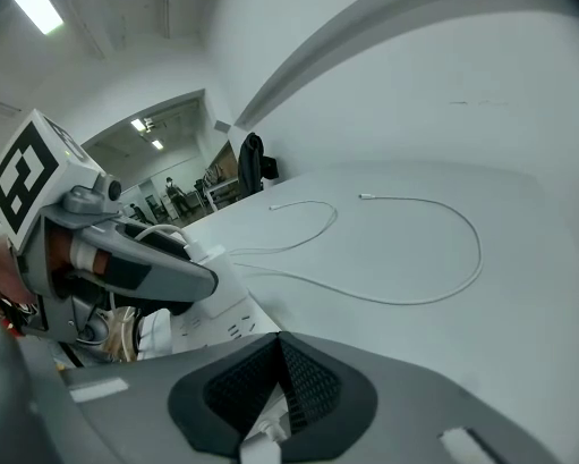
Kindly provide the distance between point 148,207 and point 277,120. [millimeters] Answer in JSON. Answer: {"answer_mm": 5363}
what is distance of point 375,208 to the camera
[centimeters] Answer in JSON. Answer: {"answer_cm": 32.7}
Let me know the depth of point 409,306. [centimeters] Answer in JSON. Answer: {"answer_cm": 13.0}
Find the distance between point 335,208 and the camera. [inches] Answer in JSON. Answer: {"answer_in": 15.0}
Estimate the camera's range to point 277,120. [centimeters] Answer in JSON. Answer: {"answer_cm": 157.2}
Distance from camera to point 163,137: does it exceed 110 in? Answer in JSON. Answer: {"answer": true}
